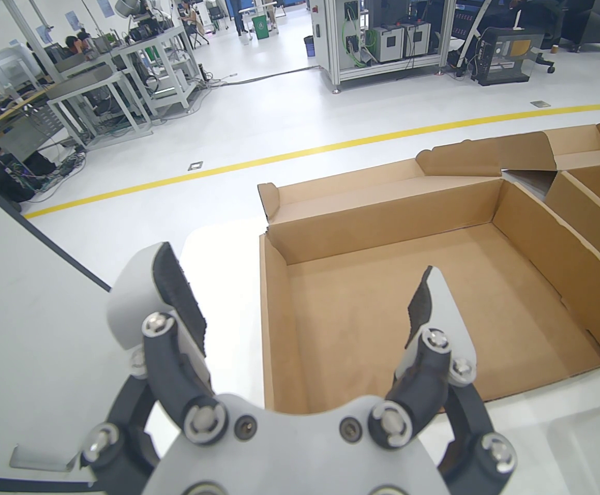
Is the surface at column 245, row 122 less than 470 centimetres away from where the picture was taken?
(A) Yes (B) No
(A) Yes

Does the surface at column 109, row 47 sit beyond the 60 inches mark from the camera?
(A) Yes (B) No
(A) Yes

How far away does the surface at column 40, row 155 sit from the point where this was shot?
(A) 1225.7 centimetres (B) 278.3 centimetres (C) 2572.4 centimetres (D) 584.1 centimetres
(B) 278.3 centimetres

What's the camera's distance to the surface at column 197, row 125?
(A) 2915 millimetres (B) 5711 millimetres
(A) 2915 millimetres

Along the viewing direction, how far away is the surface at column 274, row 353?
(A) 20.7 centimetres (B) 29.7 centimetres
(A) 20.7 centimetres

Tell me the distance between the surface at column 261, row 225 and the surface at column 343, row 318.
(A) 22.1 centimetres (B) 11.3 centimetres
(A) 22.1 centimetres

